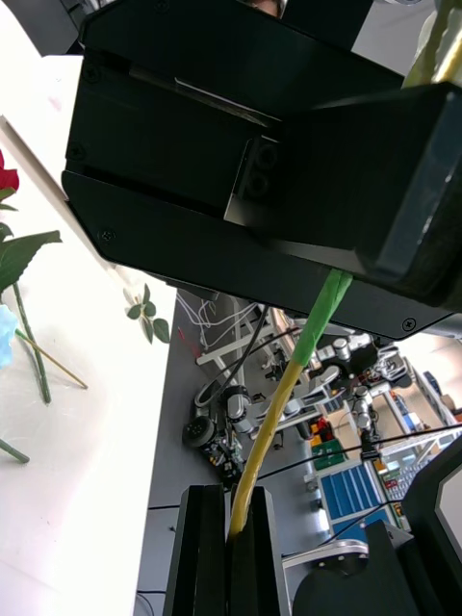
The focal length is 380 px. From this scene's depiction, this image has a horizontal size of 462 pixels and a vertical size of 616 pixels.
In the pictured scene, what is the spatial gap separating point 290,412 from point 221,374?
2.872ft

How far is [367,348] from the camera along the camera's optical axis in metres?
2.261

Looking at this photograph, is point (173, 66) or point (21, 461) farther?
point (21, 461)

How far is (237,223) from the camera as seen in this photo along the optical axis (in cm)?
9.7

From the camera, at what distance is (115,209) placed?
95mm

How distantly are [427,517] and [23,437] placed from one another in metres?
0.416

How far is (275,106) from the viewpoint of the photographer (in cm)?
8.6

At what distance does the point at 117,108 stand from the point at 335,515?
4681 mm

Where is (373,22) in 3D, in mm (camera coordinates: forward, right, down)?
(4031, 1565, -3091)

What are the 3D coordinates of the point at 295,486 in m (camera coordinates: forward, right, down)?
(3.931, 0.701, 1.870)

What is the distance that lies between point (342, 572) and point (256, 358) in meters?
3.614

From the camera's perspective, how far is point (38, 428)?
1.312 feet

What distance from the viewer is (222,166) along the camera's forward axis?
9.3cm

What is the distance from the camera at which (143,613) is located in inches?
55.30

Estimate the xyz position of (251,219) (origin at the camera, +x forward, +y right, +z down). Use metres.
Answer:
(0.093, 0.006, -0.022)

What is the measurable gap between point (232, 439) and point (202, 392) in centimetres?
37.8

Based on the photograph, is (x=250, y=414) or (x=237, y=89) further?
(x=250, y=414)

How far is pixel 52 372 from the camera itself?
17.96 inches

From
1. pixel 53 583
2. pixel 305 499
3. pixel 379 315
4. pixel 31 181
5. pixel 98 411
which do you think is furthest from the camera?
pixel 305 499

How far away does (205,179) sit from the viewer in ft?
0.308

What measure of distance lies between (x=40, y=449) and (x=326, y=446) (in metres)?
4.641

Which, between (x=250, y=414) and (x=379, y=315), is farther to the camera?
(x=250, y=414)

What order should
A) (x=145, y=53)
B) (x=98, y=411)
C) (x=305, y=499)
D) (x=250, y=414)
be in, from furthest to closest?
1. (x=305, y=499)
2. (x=250, y=414)
3. (x=98, y=411)
4. (x=145, y=53)
